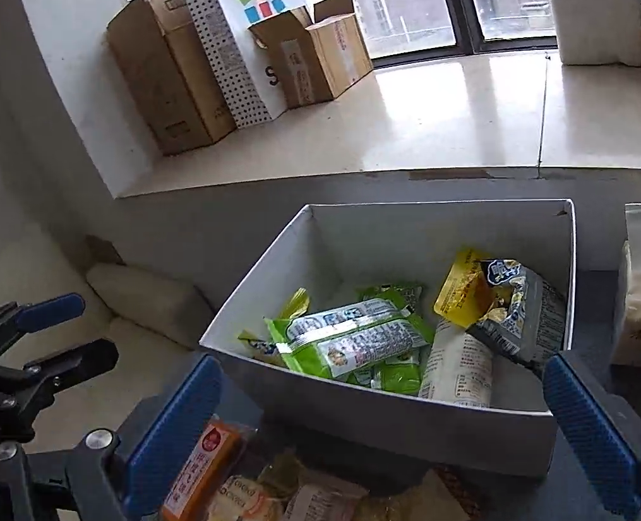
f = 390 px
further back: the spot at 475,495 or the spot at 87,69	The spot at 87,69
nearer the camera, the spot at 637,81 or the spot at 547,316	The spot at 547,316
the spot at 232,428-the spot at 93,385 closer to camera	The spot at 232,428
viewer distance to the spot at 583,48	18.7 inches
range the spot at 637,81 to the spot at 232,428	28.5 inches
